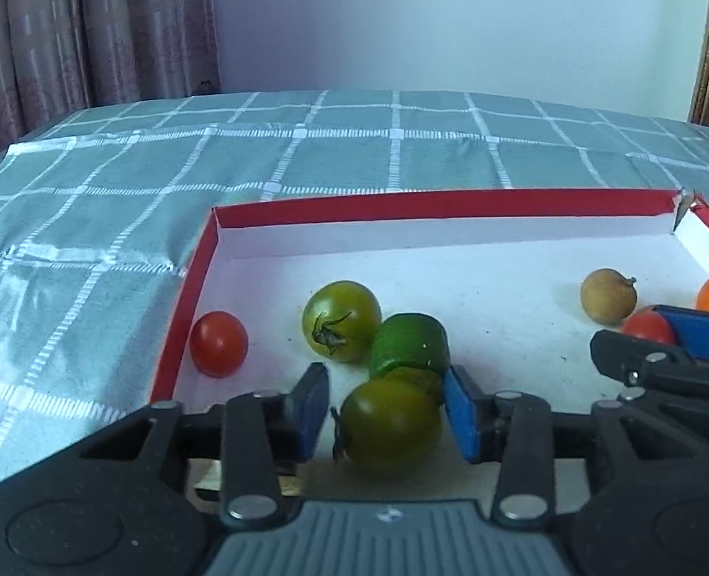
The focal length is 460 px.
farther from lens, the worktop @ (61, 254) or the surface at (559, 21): The surface at (559, 21)
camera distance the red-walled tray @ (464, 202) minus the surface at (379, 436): 11.5 cm
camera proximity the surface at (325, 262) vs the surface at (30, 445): The surface at (30, 445)
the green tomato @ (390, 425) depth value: 14.4 cm
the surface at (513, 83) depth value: 97.5 cm
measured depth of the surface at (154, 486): 6.5 cm
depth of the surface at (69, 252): 28.0 cm
